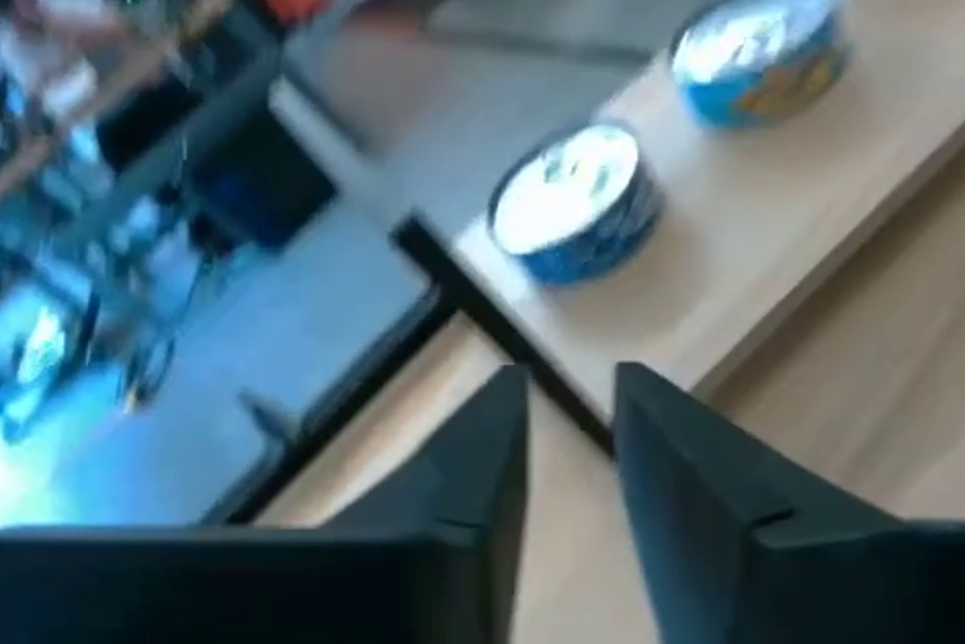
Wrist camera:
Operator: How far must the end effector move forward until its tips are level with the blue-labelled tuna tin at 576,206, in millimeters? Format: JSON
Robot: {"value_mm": 214}
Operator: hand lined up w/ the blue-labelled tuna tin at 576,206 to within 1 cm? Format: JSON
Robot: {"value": false}
